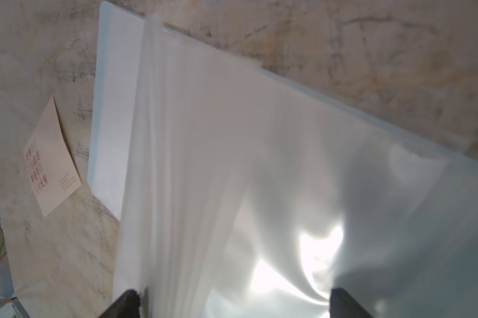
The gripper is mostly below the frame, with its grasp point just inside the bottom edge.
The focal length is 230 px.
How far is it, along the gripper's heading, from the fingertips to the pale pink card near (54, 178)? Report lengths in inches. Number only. 6.7
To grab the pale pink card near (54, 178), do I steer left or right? left
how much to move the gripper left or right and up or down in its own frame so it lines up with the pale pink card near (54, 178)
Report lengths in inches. 8.2 left and 1.3 down
